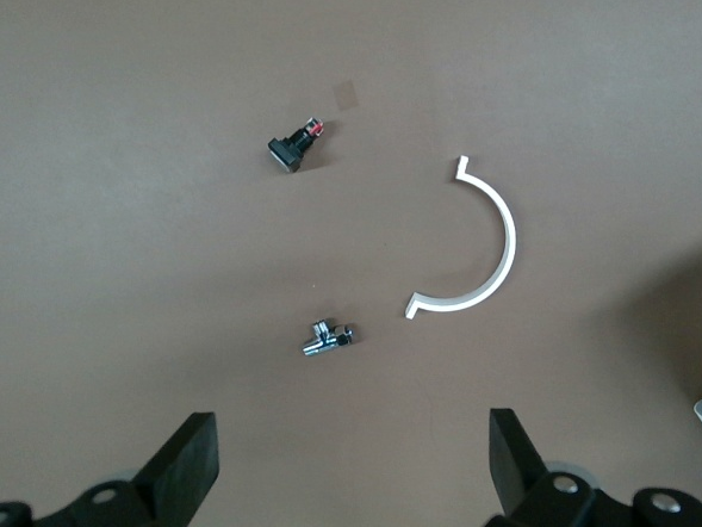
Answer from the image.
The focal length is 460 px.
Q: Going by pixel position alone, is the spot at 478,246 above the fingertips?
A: Yes.
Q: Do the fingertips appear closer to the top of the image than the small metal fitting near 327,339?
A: No.
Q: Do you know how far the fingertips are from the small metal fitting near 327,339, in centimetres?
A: 38.5 centimetres.
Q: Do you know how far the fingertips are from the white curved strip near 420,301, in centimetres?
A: 37.0 centimetres.
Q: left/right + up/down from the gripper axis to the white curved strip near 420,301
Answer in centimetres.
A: Right by 5.0 centimetres, down by 3.3 centimetres.
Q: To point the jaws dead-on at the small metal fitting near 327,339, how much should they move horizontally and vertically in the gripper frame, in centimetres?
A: Left by 5.8 centimetres, down by 8.0 centimetres.
